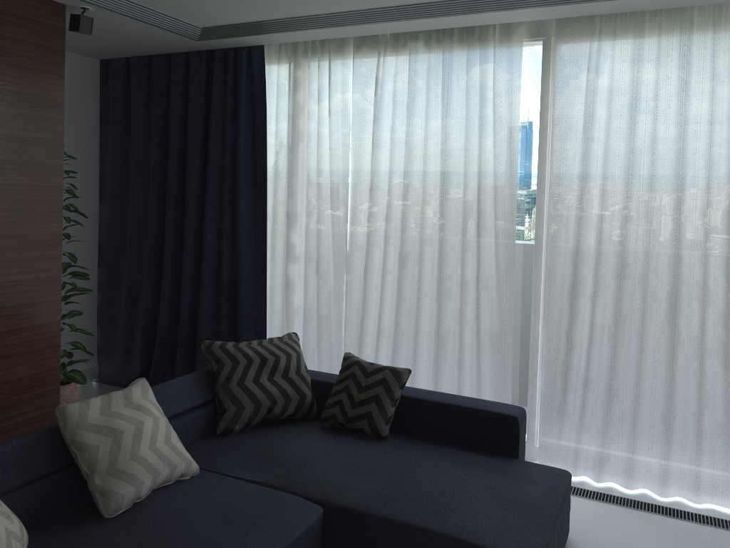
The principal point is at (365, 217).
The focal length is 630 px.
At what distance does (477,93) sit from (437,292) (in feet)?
4.04

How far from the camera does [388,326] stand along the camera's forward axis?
4093 mm

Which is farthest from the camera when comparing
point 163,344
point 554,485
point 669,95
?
point 163,344

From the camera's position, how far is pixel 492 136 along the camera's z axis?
376 centimetres

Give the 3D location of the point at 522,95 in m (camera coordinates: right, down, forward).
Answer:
(0.94, -0.73, 3.76)

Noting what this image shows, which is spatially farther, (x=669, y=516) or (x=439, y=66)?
(x=439, y=66)

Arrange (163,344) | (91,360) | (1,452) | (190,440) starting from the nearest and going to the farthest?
(1,452) → (190,440) → (163,344) → (91,360)

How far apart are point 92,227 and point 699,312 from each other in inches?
169

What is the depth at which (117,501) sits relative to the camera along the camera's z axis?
2.34 metres

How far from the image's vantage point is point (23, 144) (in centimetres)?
331

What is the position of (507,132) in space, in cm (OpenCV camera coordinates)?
(84, -50, 370)

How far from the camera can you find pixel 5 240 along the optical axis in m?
3.24

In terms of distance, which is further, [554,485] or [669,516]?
[669,516]

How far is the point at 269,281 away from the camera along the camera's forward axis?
443cm

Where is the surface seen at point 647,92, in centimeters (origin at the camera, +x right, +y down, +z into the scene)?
(151, -67, 336)

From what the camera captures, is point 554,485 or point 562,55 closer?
point 554,485

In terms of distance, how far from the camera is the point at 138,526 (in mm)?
2282

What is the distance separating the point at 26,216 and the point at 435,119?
2.40m

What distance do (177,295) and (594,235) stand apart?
9.89 ft

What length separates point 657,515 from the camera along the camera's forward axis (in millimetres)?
3139

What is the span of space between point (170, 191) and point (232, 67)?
40.3 inches

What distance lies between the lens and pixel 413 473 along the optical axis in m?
2.77

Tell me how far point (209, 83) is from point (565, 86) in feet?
8.26
